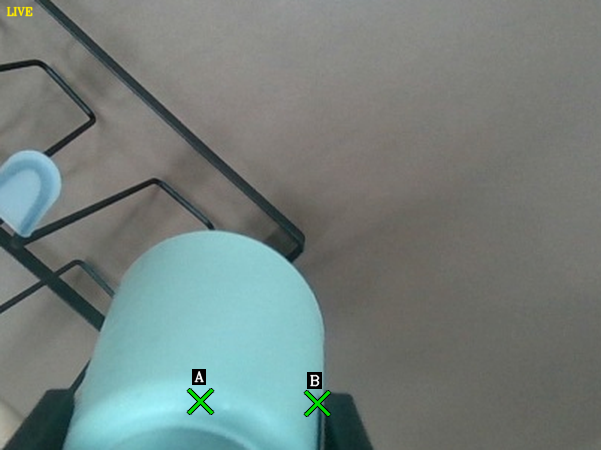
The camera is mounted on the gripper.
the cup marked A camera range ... 11.9cm
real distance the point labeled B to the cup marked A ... 3.7cm
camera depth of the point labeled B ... 14.6cm
